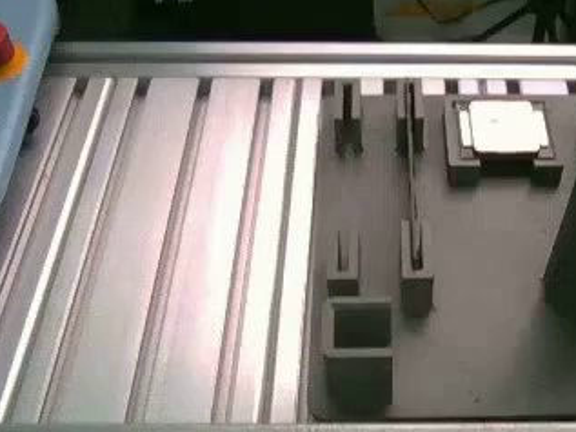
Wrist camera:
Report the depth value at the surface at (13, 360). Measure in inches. 14.4
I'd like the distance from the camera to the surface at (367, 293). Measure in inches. 14.1
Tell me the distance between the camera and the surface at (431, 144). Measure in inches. 16.6
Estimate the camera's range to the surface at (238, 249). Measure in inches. 15.7
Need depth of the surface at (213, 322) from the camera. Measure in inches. 14.5
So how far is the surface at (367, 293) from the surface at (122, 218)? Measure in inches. 5.9
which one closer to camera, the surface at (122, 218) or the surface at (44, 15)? surface at (122, 218)
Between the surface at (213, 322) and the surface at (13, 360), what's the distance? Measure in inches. 3.8
